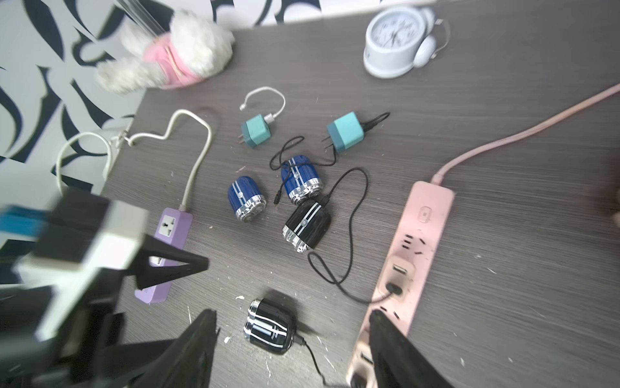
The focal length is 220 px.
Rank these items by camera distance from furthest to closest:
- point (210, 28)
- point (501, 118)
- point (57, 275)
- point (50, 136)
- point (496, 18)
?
point (50, 136) → point (210, 28) → point (496, 18) → point (501, 118) → point (57, 275)

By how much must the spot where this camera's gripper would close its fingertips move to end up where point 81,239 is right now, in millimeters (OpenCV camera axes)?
(-125, -27, 29)

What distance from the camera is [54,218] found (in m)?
0.122

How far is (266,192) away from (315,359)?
247 mm

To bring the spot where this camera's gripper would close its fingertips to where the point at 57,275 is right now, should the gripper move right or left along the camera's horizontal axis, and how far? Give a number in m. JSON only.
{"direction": "left", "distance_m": 0.142}

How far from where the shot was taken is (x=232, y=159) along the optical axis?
44.4 cm

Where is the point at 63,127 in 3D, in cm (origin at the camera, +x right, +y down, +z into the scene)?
(-59.8, -16.1, 55.0)

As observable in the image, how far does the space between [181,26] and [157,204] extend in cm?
35.3

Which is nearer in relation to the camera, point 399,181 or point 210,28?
point 399,181

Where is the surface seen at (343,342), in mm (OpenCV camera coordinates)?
(58, 178, 282)

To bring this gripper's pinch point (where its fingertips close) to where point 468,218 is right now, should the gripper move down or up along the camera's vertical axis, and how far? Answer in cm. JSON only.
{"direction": "up", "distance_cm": 2.4}

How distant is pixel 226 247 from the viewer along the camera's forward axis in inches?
15.42

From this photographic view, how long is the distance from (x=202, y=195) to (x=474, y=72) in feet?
1.645

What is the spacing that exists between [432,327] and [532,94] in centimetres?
30.2

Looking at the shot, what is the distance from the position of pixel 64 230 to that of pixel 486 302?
0.372m

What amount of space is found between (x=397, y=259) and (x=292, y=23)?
51.5 cm

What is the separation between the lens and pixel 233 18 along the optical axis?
21.74 inches

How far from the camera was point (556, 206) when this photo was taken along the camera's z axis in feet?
0.788

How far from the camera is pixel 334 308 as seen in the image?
0.297 m

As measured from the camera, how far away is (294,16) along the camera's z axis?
0.491 metres

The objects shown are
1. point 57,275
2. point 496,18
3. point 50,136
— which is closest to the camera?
point 57,275

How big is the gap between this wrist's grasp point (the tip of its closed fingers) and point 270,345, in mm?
234

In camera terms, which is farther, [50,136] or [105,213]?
[50,136]

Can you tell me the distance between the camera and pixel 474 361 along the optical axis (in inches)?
9.11

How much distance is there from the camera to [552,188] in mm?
246

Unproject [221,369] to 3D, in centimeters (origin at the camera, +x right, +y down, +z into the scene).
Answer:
(-11.9, 24.9, 33.3)

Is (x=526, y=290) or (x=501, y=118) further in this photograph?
(x=501, y=118)
